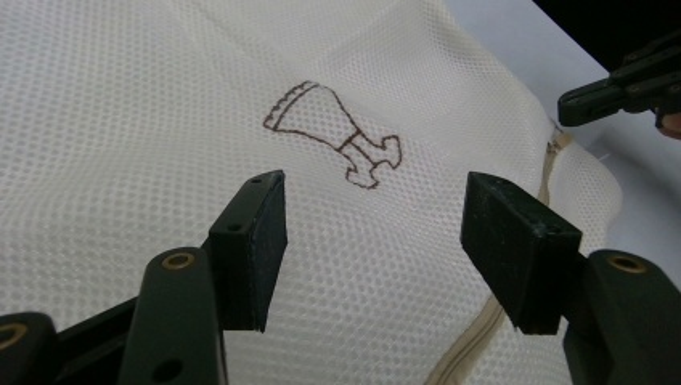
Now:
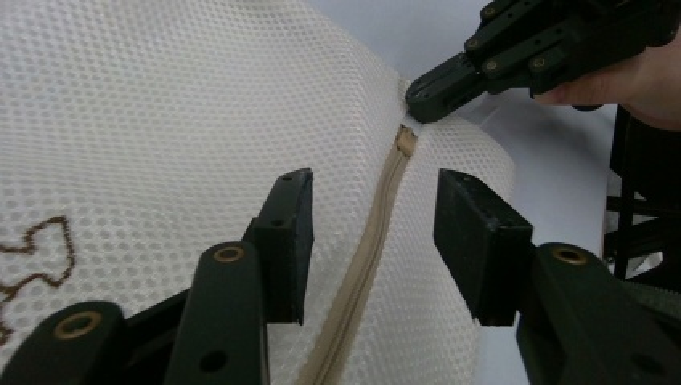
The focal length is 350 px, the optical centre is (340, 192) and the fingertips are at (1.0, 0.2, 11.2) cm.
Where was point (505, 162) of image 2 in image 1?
[614, 194]
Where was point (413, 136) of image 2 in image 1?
[554, 152]
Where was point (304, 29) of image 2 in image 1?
[491, 73]
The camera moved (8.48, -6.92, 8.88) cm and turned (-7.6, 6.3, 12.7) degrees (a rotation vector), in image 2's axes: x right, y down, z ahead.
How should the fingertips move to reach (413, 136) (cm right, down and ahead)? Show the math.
Same point in image 1: (554, 152)
Lens distortion: small
With the camera's turn undone = (554, 152) rotated by (7.6, -6.3, -12.7) degrees = (492, 67)
Shift in x = 492 - 413 = 79 px
Pixels from centre = 492 - 340 = 152 px
Depth = (focal length * move right - pixels from centre * move ahead) / shift = (350 * 8.48 - 152 * 8.88) / 79 = (2968 - 1349.76) / 79 = 1618.24 / 79 = 20.5 cm
Right of the camera = (x - centre x) * depth / focal length = (413 - 340) * 20.5 / 350 = 4.3 cm
Down from the camera = (y - centre y) * depth / focal length = (136 - 192) * 20.5 / 350 = -3.3 cm
Offset = (right, down, depth) - fingertips = (4.3, -3.3, 20.5) - (1.0, 0.2, 11.2) = (3.3, -3.5, 9.3) cm
Between the fingers? no
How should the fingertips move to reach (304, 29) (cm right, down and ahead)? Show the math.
Same point in image 1: (491, 73)
Lens distortion: small
With the camera's turn undone = (491, 73) rotated by (7.6, -6.3, -12.7) degrees = (420, -3)
Shift in x = 420 - 304 = 116 px
Pixels from centre = 420 - 340 = 80 px
Depth = (focal length * move right - pixels from centre * move ahead) / shift = (350 * 8.48 - 80 * 8.88) / 116 = (2968 - 710.4) / 116 = 2257.6 / 116 = 19.5 cm
Right of the camera = (x - centre x) * depth / focal length = (304 - 340) * 19.5 / 350 = -2.0 cm
Down from the camera = (y - centre y) * depth / focal length = (29 - 192) * 19.5 / 350 = -9.1 cm
Offset = (right, down, depth) - fingertips = (-2.0, -9.1, 19.5) - (1.0, 0.2, 11.2) = (-3.0, -9.3, 8.3) cm
Between the fingers? no
